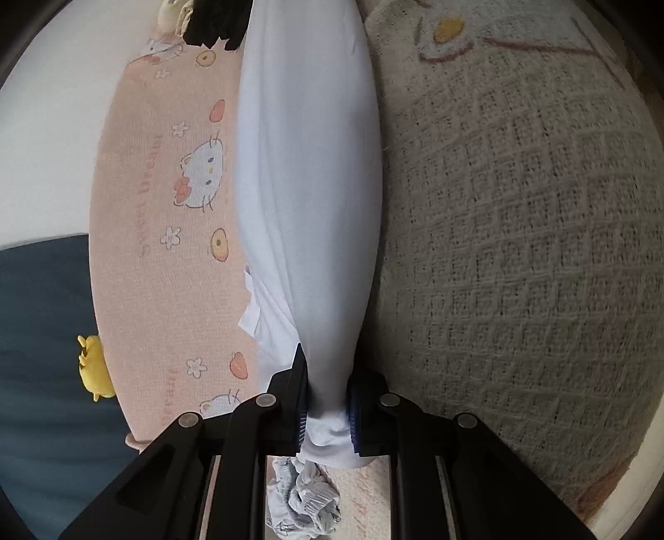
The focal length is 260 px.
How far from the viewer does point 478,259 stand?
61 mm

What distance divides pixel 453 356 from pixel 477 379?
1.2 centimetres

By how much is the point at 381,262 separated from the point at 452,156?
5.3 cm

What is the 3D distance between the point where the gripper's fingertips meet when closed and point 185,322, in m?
0.51

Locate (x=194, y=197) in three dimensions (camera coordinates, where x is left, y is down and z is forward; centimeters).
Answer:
(30.8, -18.8, 49.3)

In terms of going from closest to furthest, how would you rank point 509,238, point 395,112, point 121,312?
point 509,238 < point 395,112 < point 121,312

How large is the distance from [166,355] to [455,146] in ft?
2.15

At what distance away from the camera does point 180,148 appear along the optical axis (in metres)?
0.48

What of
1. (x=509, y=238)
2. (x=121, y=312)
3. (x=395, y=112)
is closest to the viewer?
(x=509, y=238)

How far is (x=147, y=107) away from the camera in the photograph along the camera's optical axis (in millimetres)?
435

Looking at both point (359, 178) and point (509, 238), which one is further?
point (359, 178)

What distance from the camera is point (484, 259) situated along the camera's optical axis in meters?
0.06

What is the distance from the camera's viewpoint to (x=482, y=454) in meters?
0.05

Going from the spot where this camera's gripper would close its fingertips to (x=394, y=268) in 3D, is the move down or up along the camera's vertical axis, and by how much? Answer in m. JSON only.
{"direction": "up", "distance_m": 0.039}

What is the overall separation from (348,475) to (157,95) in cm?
87.7

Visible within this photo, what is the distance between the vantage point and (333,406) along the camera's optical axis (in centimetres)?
9.8

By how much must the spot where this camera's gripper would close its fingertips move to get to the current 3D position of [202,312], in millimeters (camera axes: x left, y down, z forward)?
(291, 38, 394)

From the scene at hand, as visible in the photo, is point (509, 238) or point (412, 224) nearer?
point (509, 238)

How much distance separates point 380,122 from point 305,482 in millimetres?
288

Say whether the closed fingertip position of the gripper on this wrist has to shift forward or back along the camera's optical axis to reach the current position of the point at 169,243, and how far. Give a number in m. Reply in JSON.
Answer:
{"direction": "forward", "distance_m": 0.363}

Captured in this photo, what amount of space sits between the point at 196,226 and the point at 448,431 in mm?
575

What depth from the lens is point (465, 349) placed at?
6.7 cm

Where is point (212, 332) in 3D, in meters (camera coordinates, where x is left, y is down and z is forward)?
(0.272, 0.121, 0.536)

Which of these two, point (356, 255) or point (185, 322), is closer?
point (356, 255)

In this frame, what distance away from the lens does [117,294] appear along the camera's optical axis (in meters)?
0.45

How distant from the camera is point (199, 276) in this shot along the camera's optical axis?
1.681 feet

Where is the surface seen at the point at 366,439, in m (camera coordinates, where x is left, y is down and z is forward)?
(-0.011, 0.049, 0.066)
